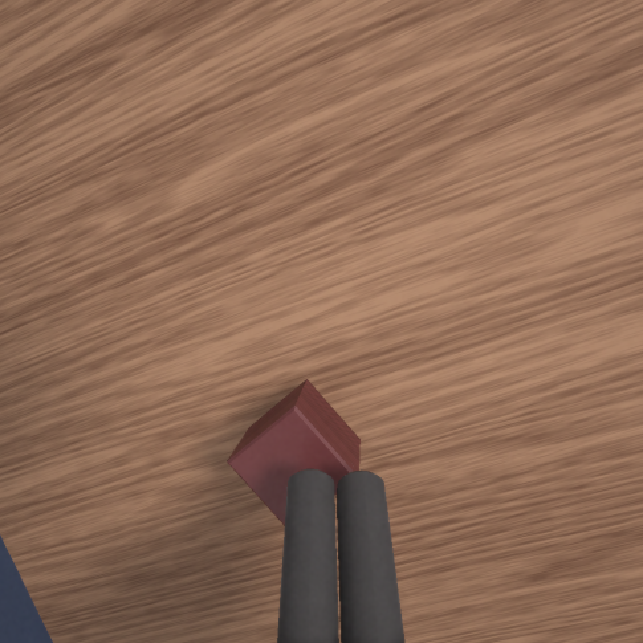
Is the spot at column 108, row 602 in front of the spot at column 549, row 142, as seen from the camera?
no

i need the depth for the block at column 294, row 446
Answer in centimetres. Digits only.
13.4

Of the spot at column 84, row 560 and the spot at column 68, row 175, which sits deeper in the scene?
spot at column 84, row 560

